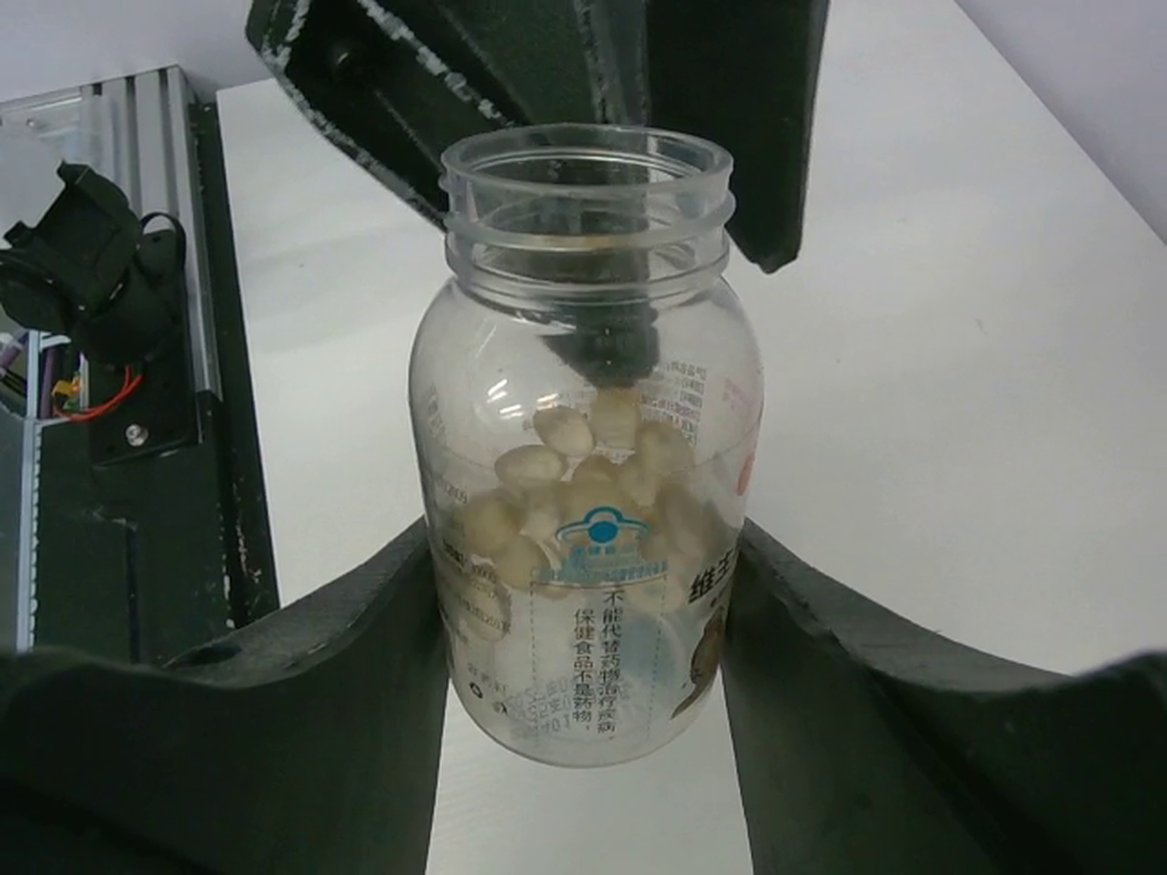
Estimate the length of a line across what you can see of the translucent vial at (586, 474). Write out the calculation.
Physical span ~ 9.7 cm
Edges: (586, 126), (586, 764)
Span in the image = 764 - 126 = 638 px
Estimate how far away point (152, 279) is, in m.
0.547
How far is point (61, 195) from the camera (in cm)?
40.2
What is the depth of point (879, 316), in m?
0.529
